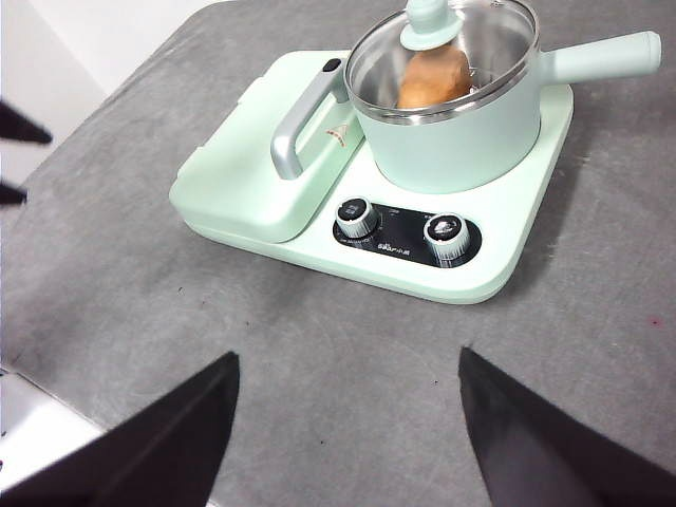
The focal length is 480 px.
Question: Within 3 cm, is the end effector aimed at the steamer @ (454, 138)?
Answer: No

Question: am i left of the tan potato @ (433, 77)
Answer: Yes

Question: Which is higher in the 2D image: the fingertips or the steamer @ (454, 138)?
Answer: In the 2D image, the steamer @ (454, 138) appears higher than the fingertips.

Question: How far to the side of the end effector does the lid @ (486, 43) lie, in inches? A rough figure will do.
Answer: 5 in to the right, roughly.

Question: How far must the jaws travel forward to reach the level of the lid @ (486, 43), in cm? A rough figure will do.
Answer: 33 cm more.

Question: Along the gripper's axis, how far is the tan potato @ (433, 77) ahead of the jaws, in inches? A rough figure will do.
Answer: 12 in or so.

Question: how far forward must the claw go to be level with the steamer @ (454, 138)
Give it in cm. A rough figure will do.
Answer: I'd say 27 cm.

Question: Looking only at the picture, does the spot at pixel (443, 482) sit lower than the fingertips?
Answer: Yes.

